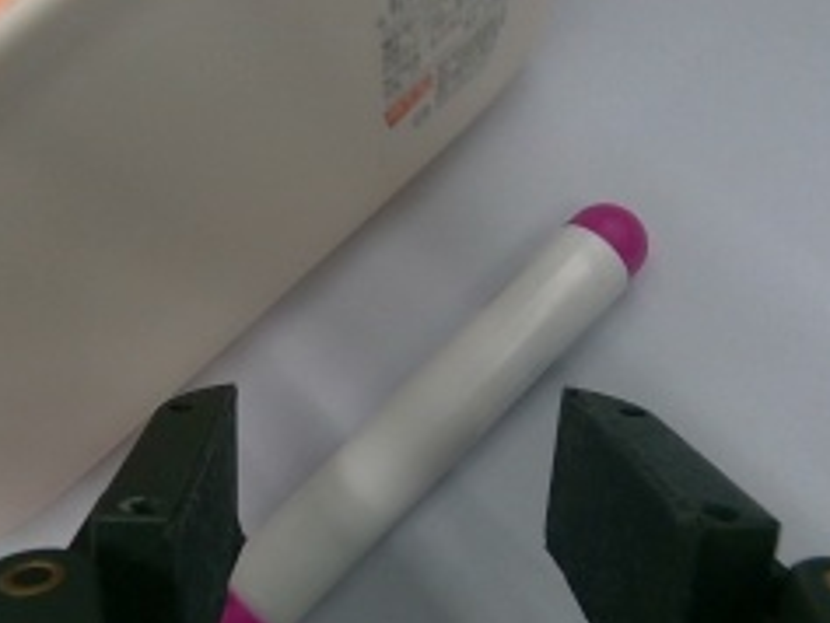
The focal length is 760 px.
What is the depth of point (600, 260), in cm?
12.5
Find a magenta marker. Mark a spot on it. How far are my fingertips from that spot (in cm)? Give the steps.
Where the fingertips would meet: at (381, 433), depth ≈ 11.2 cm
Magenta marker: at (355, 498), depth ≈ 11.7 cm
Ahead = object depth - fingertip depth = 11.7 - 11.2 = 0.5 cm
Right of the fingertips ≈ -0.4 cm
Down from the fingertips ≈ 1.0 cm
Total distance = √(ahead² + right² + down²) = √(0.5² + (-0.4)² + 1.0²) = 1.2 cm
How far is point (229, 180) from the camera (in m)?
0.094
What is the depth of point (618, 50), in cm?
15.2
